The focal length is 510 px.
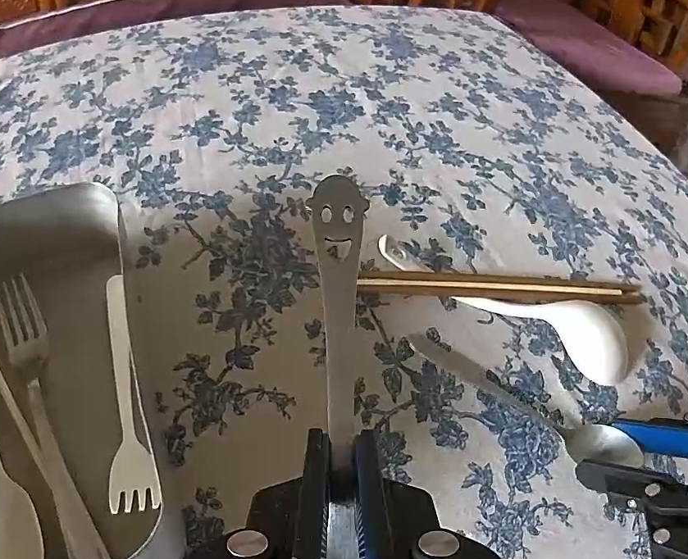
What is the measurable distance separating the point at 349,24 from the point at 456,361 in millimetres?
496

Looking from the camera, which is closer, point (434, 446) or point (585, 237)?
point (434, 446)

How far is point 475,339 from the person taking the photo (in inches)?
11.04

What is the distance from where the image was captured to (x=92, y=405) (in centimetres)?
22.6

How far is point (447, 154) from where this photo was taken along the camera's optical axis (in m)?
0.404

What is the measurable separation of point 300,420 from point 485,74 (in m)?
0.464

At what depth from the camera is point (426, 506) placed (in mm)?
89

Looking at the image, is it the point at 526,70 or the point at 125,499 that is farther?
the point at 526,70

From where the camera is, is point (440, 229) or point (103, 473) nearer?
point (103, 473)

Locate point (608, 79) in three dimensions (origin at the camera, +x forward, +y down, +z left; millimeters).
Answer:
(921, -443, -565)

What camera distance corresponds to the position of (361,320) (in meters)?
0.281

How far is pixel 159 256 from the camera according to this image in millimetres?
297

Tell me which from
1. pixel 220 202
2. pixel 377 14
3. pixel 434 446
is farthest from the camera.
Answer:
pixel 377 14

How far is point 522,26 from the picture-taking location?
925mm

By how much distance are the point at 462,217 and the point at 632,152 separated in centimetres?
27.0

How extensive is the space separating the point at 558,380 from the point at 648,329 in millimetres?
96

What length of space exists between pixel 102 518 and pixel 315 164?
280 millimetres

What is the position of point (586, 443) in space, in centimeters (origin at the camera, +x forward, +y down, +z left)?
(23.7, 8.5, -13.0)

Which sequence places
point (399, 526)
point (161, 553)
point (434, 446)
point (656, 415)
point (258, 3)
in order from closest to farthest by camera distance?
point (399, 526), point (161, 553), point (434, 446), point (656, 415), point (258, 3)

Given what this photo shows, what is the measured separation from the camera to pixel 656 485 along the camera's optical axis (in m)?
0.177

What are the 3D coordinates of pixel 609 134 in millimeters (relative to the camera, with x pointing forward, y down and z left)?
(484, -164, -290)

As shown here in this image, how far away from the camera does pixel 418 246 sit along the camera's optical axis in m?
0.326

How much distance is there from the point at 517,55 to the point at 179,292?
0.545m
